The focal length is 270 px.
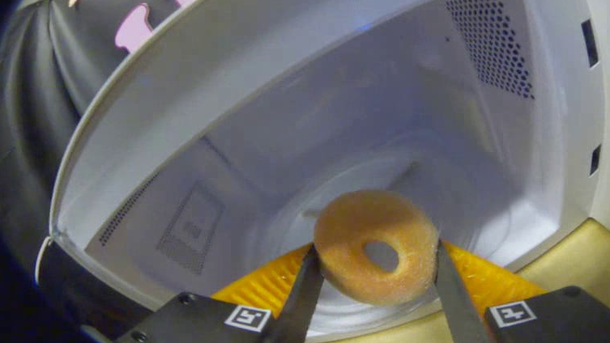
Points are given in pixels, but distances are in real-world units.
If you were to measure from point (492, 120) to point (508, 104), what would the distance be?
35 mm

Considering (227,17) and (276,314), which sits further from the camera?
(276,314)

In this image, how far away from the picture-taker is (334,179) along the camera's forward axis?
13.17 inches

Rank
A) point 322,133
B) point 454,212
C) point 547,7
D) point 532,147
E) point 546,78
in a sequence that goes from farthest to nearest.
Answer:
point 322,133, point 454,212, point 532,147, point 546,78, point 547,7

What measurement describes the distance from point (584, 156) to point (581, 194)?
0.138 ft

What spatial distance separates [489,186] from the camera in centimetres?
18.3

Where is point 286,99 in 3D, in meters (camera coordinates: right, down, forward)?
(-0.027, -0.103, 0.325)

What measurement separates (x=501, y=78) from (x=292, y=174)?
30.4 centimetres

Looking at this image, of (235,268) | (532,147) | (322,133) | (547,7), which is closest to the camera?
(547,7)

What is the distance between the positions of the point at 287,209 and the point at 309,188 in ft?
0.144

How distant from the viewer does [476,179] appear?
198 mm

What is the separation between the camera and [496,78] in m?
0.099

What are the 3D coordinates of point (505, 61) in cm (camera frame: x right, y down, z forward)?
(8.8, -5.6, 8.0)

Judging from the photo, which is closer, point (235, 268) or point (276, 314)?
point (276, 314)

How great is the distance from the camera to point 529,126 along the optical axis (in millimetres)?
94

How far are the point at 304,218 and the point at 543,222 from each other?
24.9 centimetres

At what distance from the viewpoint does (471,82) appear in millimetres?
131

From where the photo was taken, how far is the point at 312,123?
13.45 inches

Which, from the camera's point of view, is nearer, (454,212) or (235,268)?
(454,212)

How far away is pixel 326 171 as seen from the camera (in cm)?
35.7

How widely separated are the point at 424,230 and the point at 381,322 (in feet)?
0.372

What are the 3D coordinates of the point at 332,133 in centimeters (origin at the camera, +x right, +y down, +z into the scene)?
(3.7, -5.9, 34.7)

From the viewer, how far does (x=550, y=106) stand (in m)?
0.068
